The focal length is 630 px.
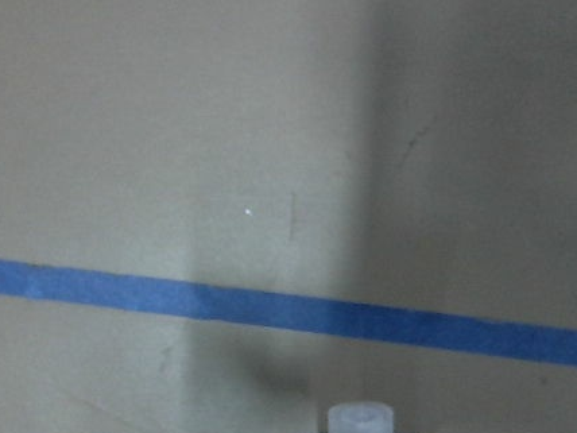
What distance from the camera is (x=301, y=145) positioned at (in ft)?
0.557

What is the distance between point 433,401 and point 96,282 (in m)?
0.100

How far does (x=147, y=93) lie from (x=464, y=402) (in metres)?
0.122

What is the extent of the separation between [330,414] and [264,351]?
3.3 centimetres

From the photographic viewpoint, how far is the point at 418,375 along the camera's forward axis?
17.1cm

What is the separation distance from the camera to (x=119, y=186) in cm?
17.4

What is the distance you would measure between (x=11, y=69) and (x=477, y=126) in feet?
0.415

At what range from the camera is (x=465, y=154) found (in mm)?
166

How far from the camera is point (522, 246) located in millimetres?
167

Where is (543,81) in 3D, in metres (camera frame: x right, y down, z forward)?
(0.067, -0.035, 0.163)

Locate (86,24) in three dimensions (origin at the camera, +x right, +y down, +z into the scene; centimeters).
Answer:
(-5.4, -5.1, 17.2)

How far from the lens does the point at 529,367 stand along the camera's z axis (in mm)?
169

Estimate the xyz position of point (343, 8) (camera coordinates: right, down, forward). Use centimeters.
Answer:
(1.4, -5.4, 16.6)

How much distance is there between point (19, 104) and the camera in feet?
0.575

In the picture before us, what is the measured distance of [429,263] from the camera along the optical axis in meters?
0.169

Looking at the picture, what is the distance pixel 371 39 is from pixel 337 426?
9.9cm

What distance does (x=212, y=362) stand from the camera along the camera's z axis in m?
0.176

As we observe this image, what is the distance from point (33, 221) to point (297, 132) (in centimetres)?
7.8
